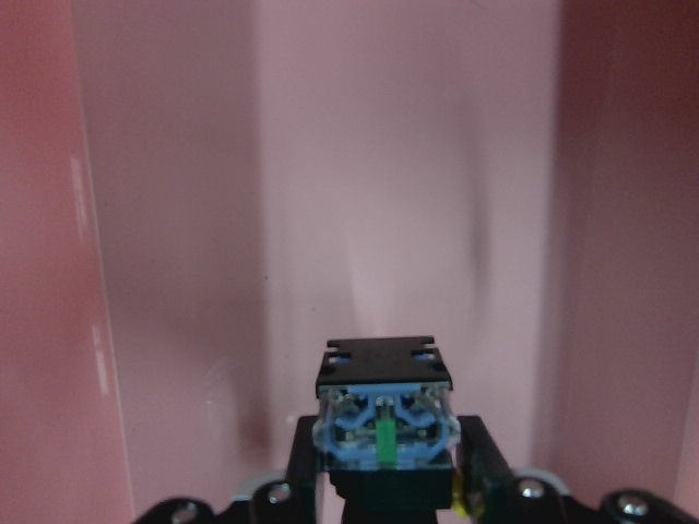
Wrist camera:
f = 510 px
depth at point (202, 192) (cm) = 17.1
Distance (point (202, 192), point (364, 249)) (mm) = 58
